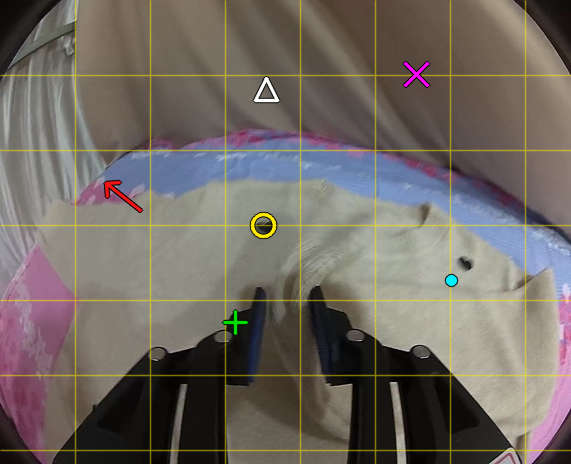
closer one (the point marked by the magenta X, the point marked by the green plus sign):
point marked by the green plus sign
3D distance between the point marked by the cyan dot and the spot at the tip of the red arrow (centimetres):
61.3
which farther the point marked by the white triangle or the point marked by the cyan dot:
point marked by the white triangle
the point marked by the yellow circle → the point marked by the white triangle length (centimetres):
29.0
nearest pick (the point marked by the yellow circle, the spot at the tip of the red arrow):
point marked by the yellow circle
